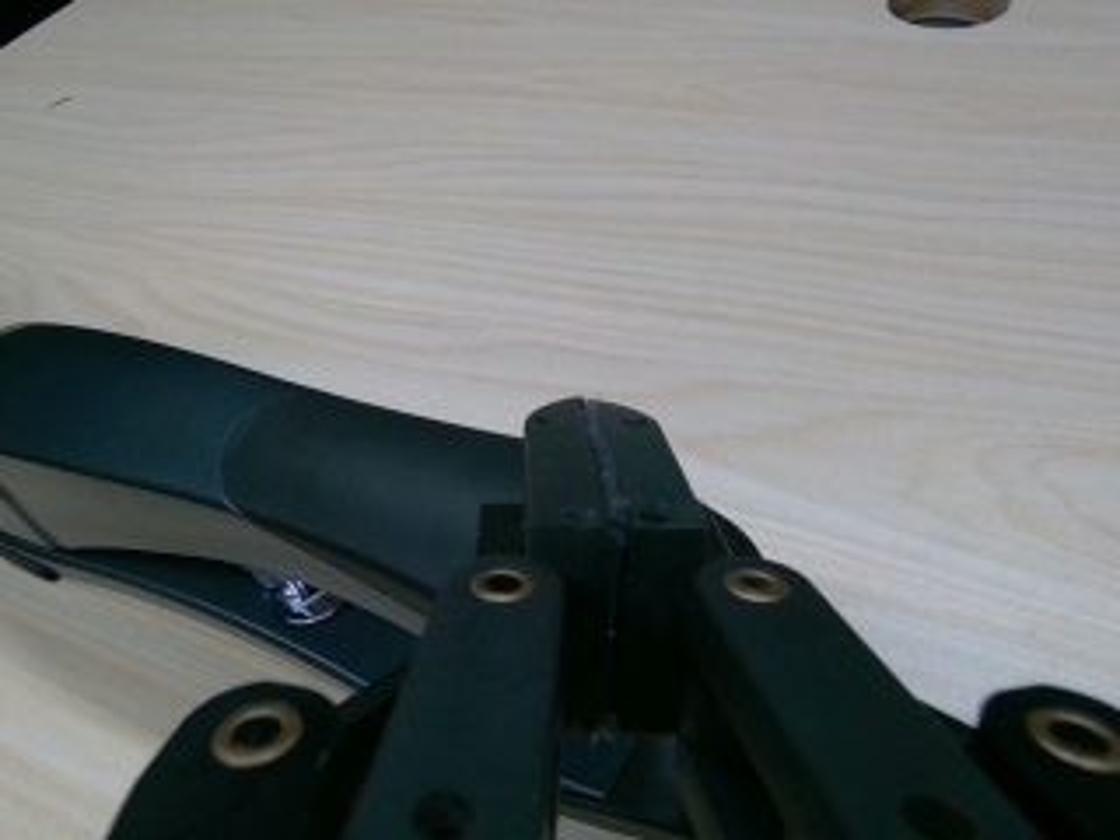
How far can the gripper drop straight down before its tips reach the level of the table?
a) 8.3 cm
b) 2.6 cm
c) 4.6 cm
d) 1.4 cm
a
